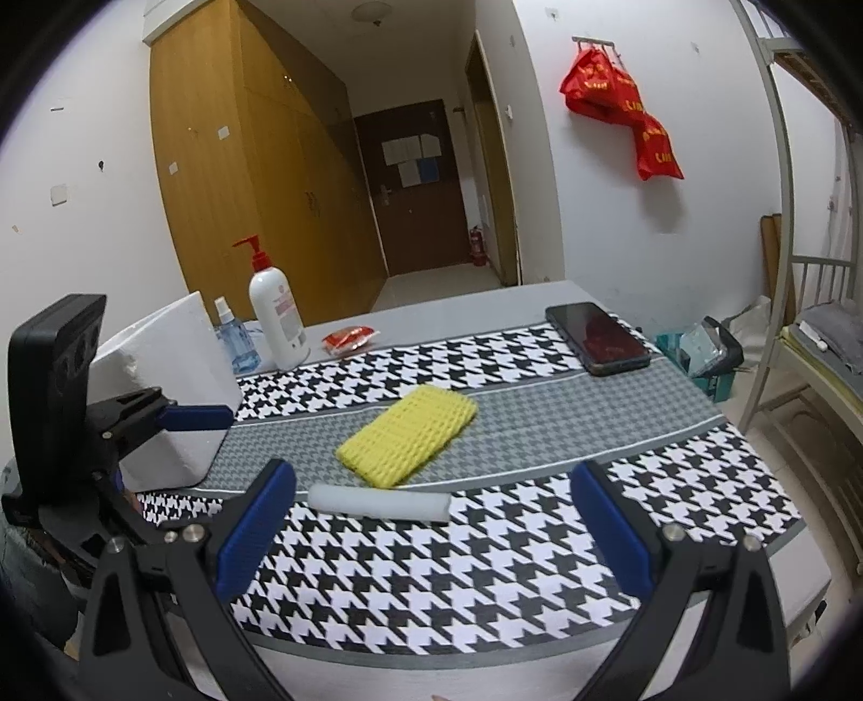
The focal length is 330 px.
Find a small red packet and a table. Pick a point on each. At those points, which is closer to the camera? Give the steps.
Small red packet: pixel (348, 340), depth: about 44.0 cm
Table: pixel (486, 302), depth: about 51.8 cm
Compare the depths: 44.0 < 51.8
Answer: small red packet
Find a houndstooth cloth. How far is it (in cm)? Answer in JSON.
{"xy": [410, 567], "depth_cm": 17.5}
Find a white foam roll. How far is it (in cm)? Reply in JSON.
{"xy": [378, 502], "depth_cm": 21.3}
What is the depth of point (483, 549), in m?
0.177
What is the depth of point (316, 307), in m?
1.813
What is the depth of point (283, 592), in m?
0.163
